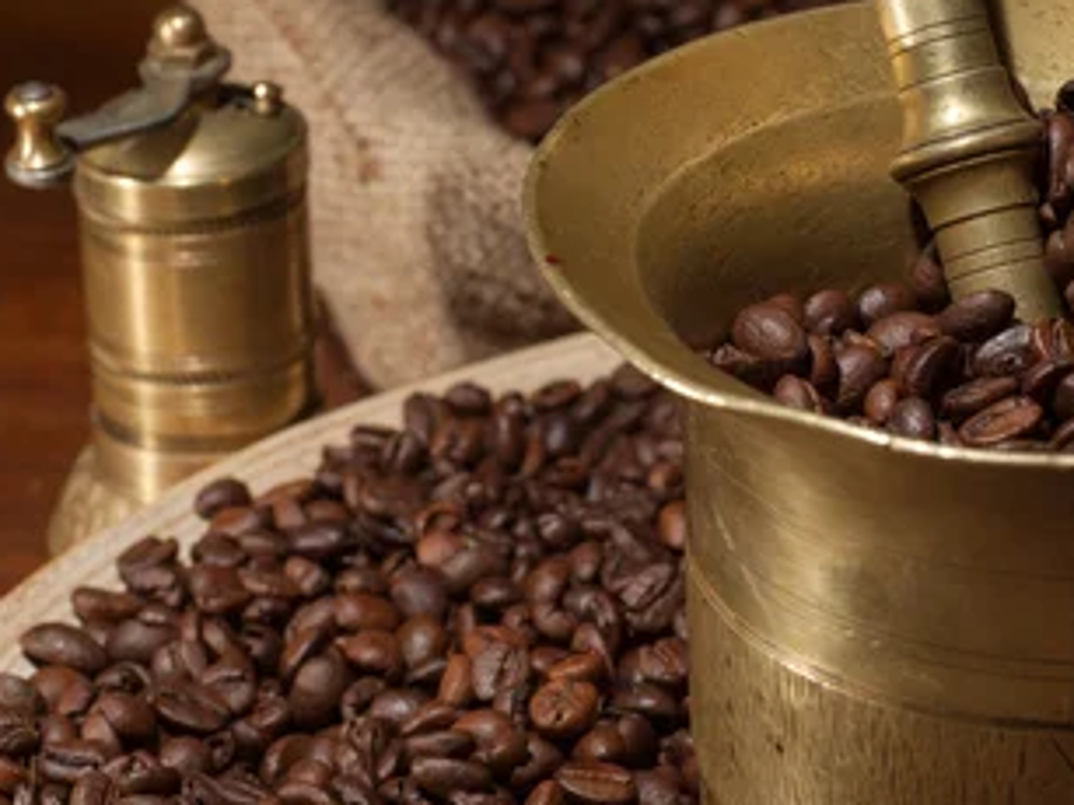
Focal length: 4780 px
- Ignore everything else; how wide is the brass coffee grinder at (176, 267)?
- It measures about 4.6 centimetres.
